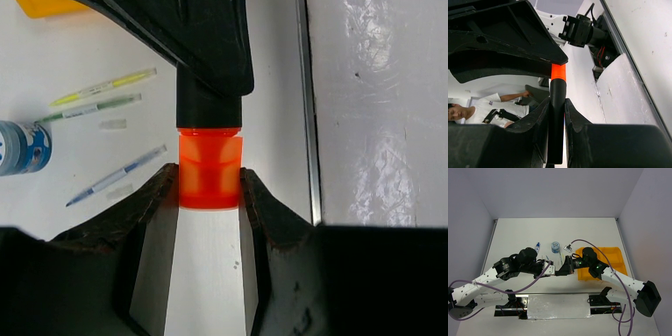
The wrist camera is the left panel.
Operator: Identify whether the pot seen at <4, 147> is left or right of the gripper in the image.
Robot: Left, I think.
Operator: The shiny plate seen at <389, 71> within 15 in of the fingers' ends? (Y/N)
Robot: Y
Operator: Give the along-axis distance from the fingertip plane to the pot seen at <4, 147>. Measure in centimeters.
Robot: That'd be 13.8 cm.
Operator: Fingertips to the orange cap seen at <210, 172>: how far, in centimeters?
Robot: 1.1 cm in a straight line.
